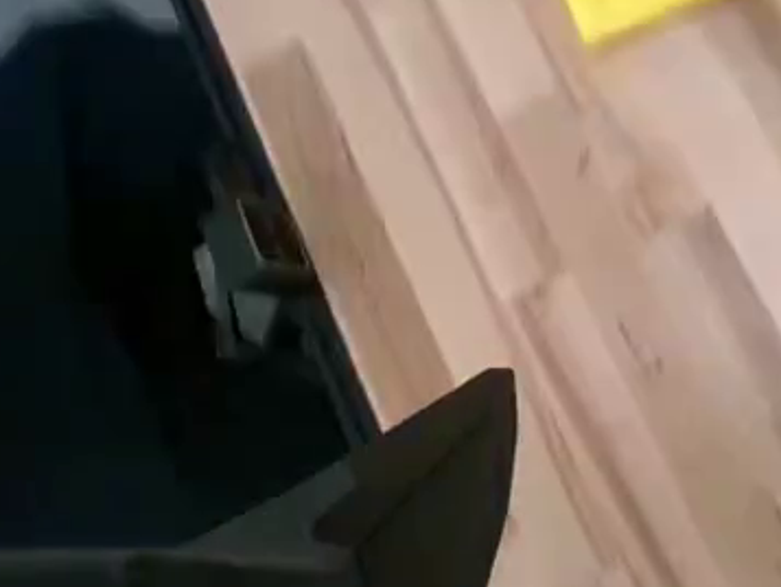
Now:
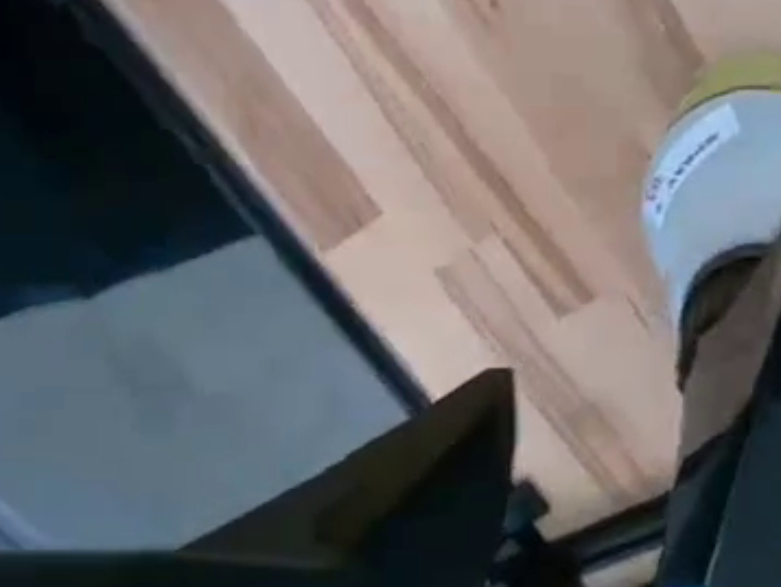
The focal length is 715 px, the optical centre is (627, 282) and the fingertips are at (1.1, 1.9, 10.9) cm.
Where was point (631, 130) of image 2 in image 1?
[762, 484]
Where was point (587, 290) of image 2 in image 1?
out of view
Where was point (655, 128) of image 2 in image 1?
out of view
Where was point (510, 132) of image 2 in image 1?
[657, 478]
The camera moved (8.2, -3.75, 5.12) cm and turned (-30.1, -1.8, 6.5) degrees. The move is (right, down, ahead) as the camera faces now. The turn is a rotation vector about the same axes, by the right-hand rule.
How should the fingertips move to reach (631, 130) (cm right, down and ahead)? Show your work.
Same point in image 1: (762, 484)
Lens distortion: small
Corrected for the turn = (762, 484) rotated by (30.1, 1.8, -6.5) degrees = (786, 82)
Disparity in x = 786 - 631 = 155 px
Pixels from centre = 786 - 627 = 159 px
Depth = (focal length * move right - pixels from centre * move ahead) / disparity = (715 * 8.2 - 159 * 5.12) / 155 = (5863 - 814.08) / 155 = 5048.92 / 155 = 32.6 cm
Right of the camera = (x - centre x) * depth / focal length = (631 - 627) * 32.6 / 715 = 0.2 cm
Down from the camera = (y - centre y) * depth / focal length = (130 - 282) * 32.6 / 715 = -6.9 cm
Offset = (right, down, depth) - fingertips = (0.2, -6.9, 32.6) - (1.1, 1.9, 10.9) = (-0.9, -8.8, 21.7) cm
Between the fingers? no
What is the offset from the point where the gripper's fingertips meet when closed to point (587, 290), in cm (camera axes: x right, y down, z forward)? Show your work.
Same point in image 1: out of view, so can't triangulate
Estimated depth ≈ 36.1 cm
Right of the camera = (x - centre x) * depth / focal length = (587 - 627) * 36.1 / 715 = -2.0 cm
Down from the camera = (y - centre y) * depth / focal length = (290 - 282) * 36.1 / 715 = 0.4 cm
Offset = (right, down, depth) - fingertips = (-2.0, 0.4, 36.1) - (1.1, 1.9, 10.9) = (-3.1, -1.5, 25.2) cm
Between the fingers? no
